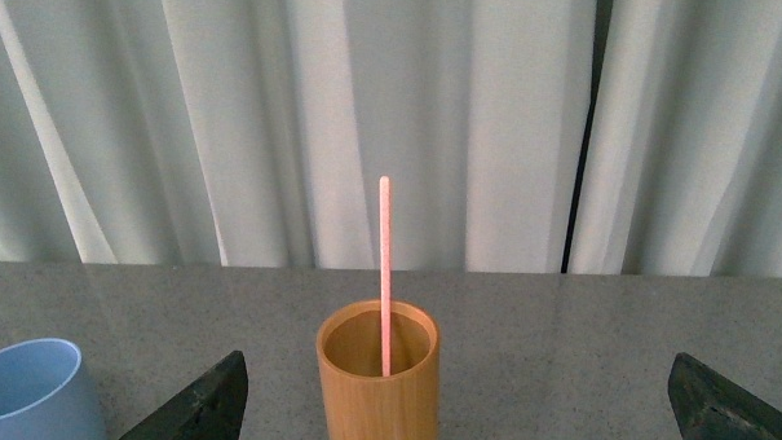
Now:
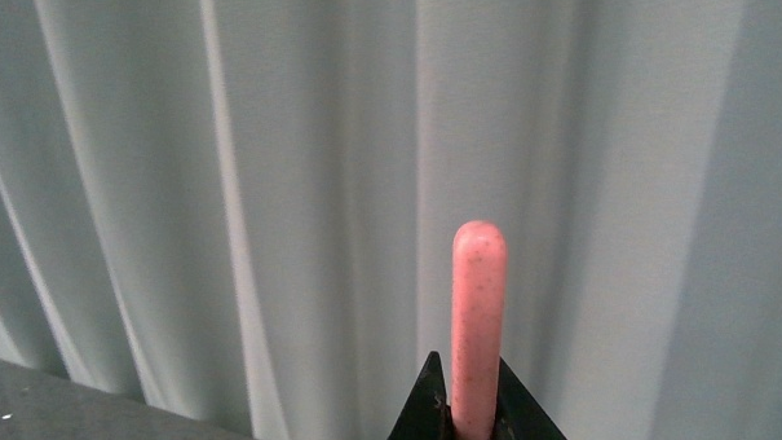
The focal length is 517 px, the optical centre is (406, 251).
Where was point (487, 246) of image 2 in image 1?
moved
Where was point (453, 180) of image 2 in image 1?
out of view
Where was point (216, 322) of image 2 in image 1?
[22, 160]
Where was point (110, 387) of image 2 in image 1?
out of view
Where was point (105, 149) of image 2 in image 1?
out of view
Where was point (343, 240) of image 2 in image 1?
[120, 61]
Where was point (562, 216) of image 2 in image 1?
[280, 14]
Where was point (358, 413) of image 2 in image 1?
[170, 225]
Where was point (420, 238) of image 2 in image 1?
[171, 34]
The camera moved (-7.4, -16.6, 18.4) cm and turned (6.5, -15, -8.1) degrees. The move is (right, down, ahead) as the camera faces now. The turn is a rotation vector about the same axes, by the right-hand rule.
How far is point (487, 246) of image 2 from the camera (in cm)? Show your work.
Match in image 1: it moved, so can't triangulate
Depth ≈ 7.1 cm
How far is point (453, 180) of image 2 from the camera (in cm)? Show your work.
Match in image 1: out of view, so can't triangulate
Depth ≈ 35.8 cm
